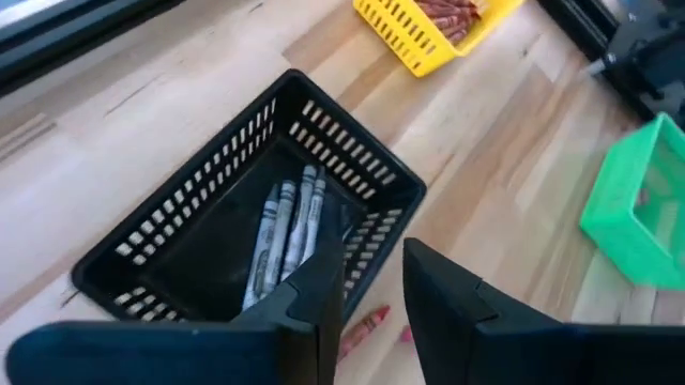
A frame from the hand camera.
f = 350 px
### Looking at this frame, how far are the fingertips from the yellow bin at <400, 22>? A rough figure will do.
Approx. 23 cm.

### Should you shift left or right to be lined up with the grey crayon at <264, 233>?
Left.

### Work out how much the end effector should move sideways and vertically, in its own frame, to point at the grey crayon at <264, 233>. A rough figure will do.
6 cm to the left, 4 cm down.

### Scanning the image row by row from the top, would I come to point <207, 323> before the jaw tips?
No.

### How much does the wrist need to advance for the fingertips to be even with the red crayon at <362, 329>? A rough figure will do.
Approx. 9 cm.

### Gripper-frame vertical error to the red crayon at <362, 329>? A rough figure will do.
11 cm down.

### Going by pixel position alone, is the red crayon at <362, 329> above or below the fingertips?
Below.

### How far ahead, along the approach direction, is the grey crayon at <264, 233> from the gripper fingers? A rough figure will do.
Approx. 10 cm.

